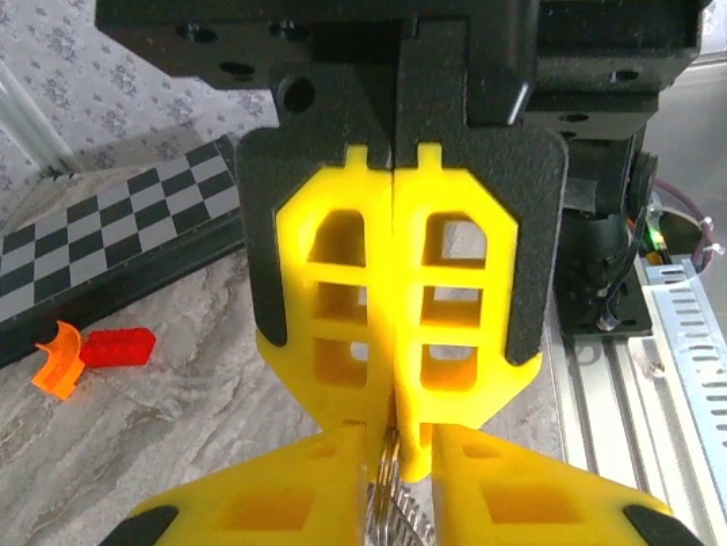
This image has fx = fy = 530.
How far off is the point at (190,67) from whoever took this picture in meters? About 0.100 m.
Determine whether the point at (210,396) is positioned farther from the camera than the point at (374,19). Yes.
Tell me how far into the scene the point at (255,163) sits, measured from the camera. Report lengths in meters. About 0.087 m.
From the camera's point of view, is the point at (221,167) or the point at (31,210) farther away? The point at (31,210).
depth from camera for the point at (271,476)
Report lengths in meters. About 0.074 m.
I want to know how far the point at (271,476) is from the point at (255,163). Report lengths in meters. About 0.047 m.
